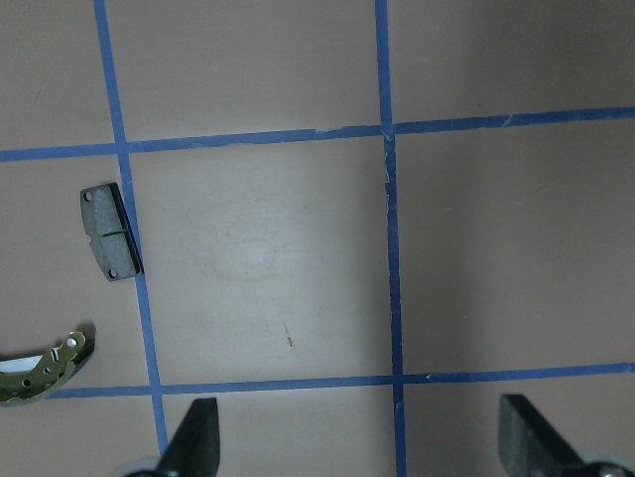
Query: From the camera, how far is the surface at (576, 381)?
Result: 44.6cm.
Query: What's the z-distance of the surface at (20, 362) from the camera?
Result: 44.4cm.
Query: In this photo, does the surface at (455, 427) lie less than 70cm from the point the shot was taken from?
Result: Yes.
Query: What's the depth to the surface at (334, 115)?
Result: 40.6cm.
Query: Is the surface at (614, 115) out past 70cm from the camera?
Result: No.
